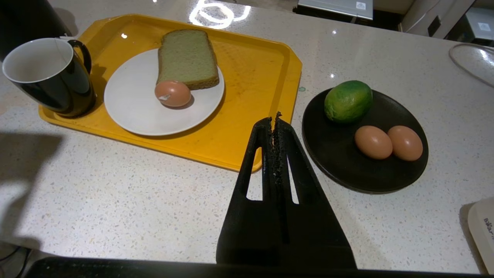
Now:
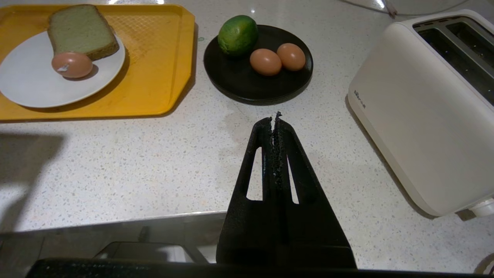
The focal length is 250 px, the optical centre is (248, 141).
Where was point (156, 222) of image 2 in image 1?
out of view
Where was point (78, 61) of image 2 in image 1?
[179, 91]
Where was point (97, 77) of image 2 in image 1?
[191, 111]
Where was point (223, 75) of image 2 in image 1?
[320, 142]
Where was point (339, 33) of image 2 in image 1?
[464, 119]
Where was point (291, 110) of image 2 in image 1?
[389, 207]
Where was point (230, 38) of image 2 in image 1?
[340, 106]
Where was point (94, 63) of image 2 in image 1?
[192, 93]
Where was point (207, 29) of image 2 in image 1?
[310, 79]
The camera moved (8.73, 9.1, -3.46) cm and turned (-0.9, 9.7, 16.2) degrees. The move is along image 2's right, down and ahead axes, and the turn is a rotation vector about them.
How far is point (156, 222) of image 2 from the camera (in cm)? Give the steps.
Match in image 1: out of view, so can't triangulate
Depth: about 33.3 cm
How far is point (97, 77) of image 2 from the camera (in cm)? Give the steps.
Match in image 1: (191, 111)
Lens distortion: small
Corrected for the turn = (191, 111) rotated by (0.9, -9.7, -16.2) degrees = (137, 130)
Disparity in y = 130 - 77 = 53 px
Pixels from centre = 130 - 141 = -11 px
Depth = (focal length * move down - pixels from centre * move ahead) / disparity = (250 * 9.1 - (-11) * (-3.46)) / 53 = (2275 - 38.06) / 53 = 2236.94 / 53 = 42.2 cm
